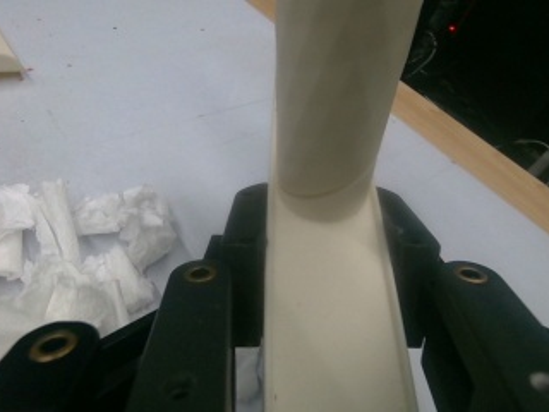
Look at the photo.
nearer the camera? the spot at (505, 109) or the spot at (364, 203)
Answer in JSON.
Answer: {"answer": "spot at (364, 203)"}
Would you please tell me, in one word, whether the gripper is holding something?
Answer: Yes
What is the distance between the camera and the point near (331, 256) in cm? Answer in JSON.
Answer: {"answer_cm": 8.5}
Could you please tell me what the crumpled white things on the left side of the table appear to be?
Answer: They appear to be crumpled pieces of tissue or paper.
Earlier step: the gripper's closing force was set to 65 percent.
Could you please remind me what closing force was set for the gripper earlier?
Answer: The gripper's closing force was set to 65 percent.
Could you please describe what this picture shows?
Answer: A black gripper holds a long cream-coloured object above a pale table with a wooden edge, with crumpled white tissues lying to the left.
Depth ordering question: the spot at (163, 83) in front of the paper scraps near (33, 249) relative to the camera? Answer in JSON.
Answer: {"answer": false}
